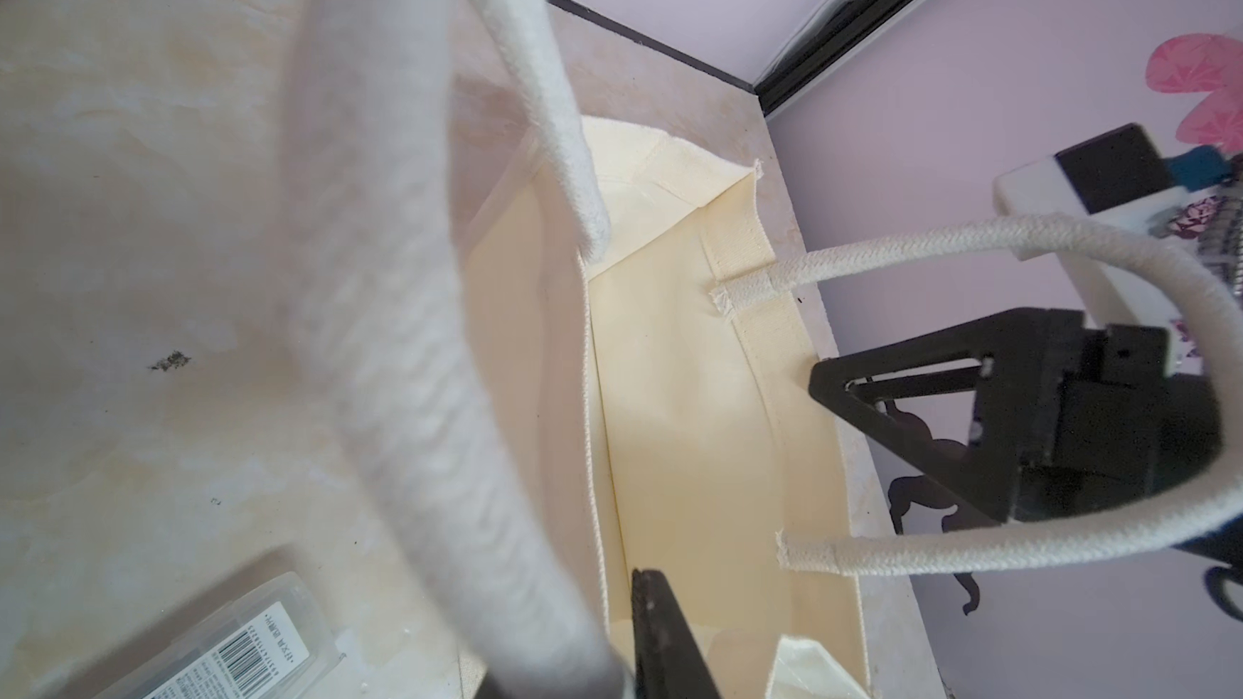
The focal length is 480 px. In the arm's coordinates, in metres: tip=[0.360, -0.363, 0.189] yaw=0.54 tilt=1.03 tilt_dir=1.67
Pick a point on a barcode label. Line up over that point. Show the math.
Barcode label: pixel (240, 654)
Going straight down, the gripper lands at: (378, 586)
Gap right in the picture ≈ -0.048 m
Gap up in the picture ≈ -0.022 m
Picture right, in the arm's axes = (cos(yaw), sin(yaw)) = (cos(0.54), sin(0.54)) = (0.858, 0.514)
Picture up, in the arm's axes = (-sin(yaw), cos(yaw)) = (-0.514, 0.858)
Move = gap right × picture right + gap up × picture up = -0.048 × (0.858, 0.514) + (-0.022) × (-0.514, 0.858) = (-0.030, -0.044) m
Target = tip + move = (0.360, -0.363) + (-0.030, -0.044) = (0.330, -0.407) m
Length of the move = √((-0.030)² + (-0.044)²) = 0.053 m
Lined up before moving (within 0.02 m)? 0.053 ≥ 0.02, so no
